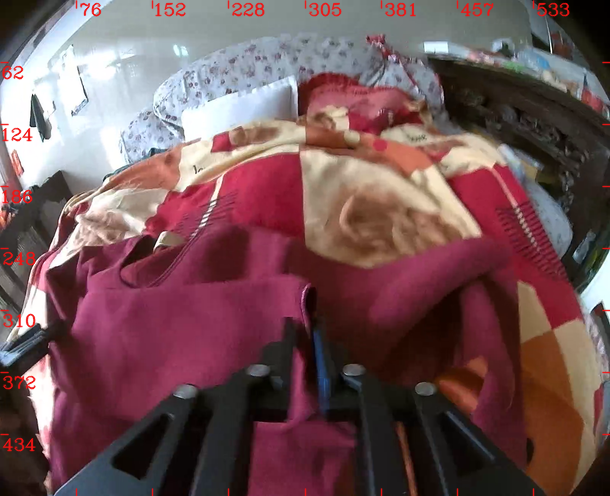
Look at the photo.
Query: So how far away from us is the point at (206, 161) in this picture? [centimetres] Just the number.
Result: 39
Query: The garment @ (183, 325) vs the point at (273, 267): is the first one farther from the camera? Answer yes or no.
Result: No.
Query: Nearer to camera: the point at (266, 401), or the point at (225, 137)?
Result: point at (266, 401)
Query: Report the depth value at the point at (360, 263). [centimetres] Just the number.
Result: 23
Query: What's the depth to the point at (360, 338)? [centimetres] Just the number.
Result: 13
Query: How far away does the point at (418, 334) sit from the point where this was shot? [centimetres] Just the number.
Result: 14
